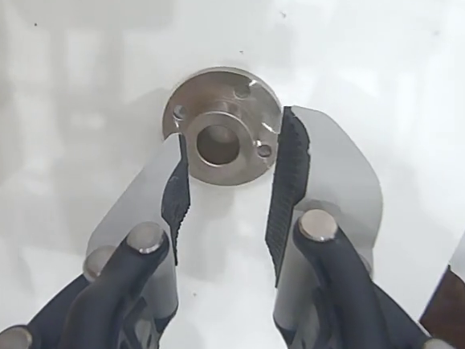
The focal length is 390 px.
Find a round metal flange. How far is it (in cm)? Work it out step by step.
Location: (226, 112)
Edge pixels: (213, 183), (228, 67)
Size in the image = sqrt((228 - 213)^2 + (183 - 67)^2) = 117 px
Real size: about 5.2 cm
Depth = focal length * real size / size in the image = 390 * 5.2 / 117 = 17.3 cm
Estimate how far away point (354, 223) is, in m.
0.09
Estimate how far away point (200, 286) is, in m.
0.23
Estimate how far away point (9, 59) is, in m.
0.18
